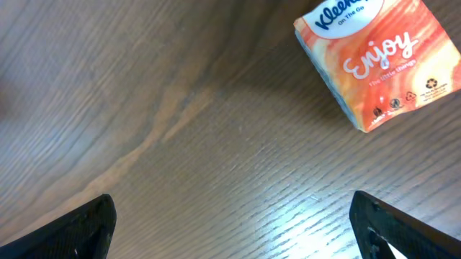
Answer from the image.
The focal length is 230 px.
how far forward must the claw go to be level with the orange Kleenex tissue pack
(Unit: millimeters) 45 mm.
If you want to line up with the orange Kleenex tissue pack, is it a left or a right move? right
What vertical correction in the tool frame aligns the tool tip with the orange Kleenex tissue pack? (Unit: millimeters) Jog 60 mm up.
